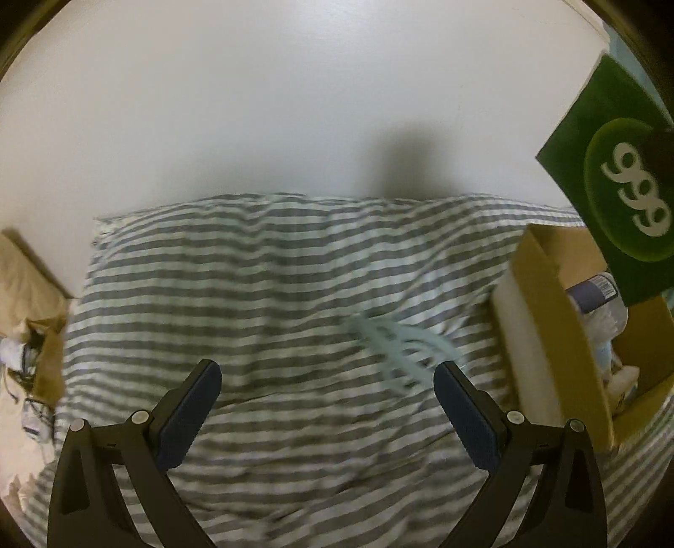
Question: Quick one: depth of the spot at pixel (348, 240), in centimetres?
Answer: 27.1

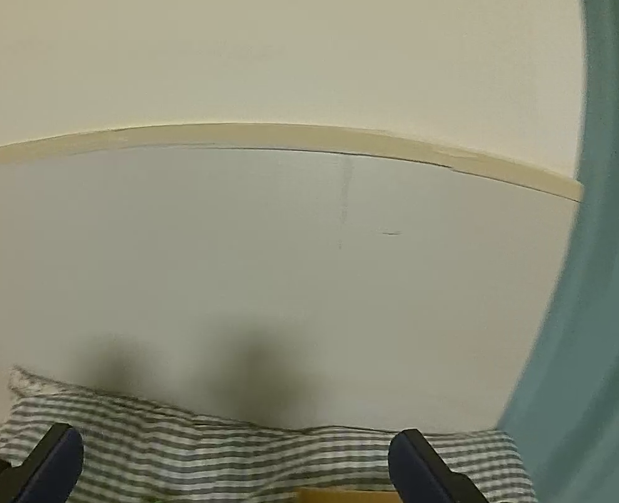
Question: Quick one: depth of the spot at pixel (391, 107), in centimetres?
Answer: 41.5

